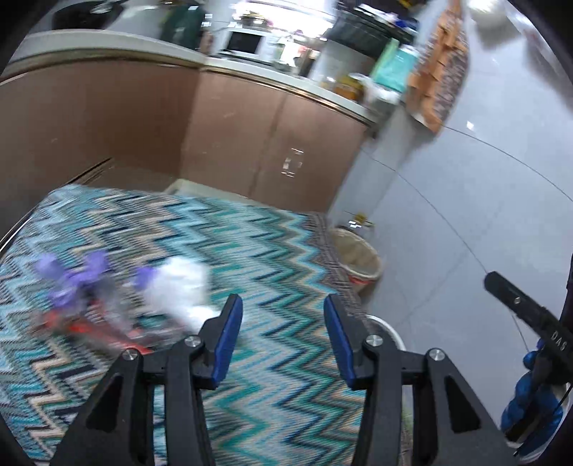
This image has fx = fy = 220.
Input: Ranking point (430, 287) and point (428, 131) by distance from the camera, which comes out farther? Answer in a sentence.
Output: Point (428, 131) is farther.
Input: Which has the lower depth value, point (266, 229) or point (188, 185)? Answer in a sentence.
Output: Point (266, 229) is closest.
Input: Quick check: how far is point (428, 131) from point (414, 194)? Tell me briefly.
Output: About 11.8 inches.
